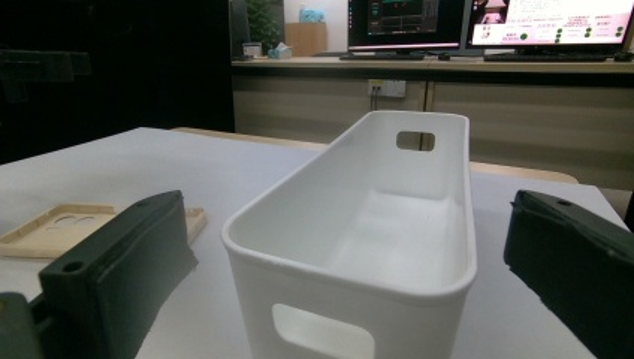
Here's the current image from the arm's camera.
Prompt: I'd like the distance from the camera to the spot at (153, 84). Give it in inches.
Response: 62.7

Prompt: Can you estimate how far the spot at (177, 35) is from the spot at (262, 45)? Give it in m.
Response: 0.795

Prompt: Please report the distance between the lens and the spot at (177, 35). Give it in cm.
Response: 144.5

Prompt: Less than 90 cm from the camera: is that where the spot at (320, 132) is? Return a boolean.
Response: false

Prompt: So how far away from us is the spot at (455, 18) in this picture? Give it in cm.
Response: 157.6

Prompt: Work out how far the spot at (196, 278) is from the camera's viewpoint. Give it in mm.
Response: 253

